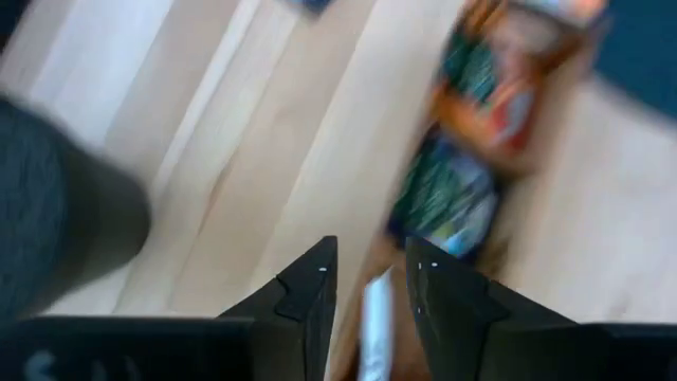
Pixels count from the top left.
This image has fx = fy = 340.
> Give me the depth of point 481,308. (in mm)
63 mm
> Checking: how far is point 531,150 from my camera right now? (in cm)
21.4 cm
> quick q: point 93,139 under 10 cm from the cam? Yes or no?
no
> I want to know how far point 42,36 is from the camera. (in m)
0.255 m
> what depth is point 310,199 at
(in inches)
9.4 in
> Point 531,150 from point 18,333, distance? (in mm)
239 mm
